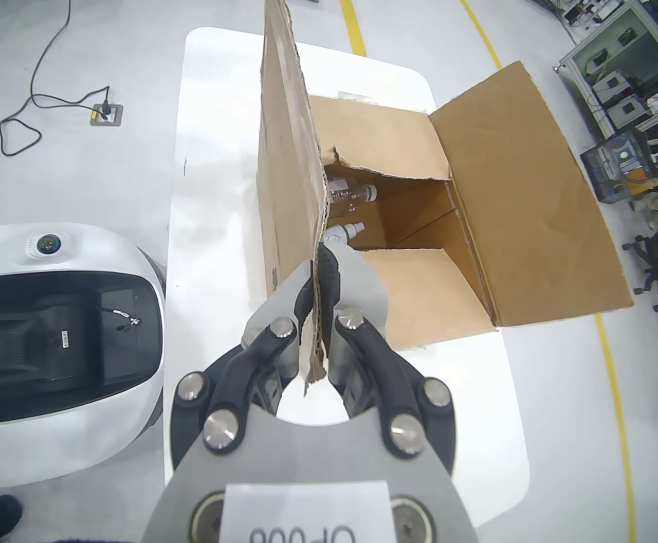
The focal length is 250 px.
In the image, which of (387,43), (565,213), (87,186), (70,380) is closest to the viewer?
(565,213)

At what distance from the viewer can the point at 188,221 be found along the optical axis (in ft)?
1.253

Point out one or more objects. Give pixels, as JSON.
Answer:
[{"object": "white-capped bottle", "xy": [344, 233]}, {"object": "clear bottle", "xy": [352, 192]}]

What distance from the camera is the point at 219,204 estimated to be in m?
0.403

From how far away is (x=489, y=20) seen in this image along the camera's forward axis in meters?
2.209

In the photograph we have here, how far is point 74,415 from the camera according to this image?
18.73 inches

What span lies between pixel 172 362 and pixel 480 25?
350.0cm

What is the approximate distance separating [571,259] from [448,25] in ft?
9.249

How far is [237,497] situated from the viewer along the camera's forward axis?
5.1 centimetres

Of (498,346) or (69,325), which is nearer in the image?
(498,346)

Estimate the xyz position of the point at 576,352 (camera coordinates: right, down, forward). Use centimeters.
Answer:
(155.9, 52.6, 135.4)

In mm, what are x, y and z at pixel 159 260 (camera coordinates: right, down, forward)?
(-589, -16, 905)

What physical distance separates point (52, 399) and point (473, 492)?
87.4 cm

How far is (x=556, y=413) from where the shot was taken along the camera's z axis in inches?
47.69

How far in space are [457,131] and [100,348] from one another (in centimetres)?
88.5

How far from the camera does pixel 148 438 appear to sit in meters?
0.749

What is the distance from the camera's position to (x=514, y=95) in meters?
0.257

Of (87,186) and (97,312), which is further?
(87,186)
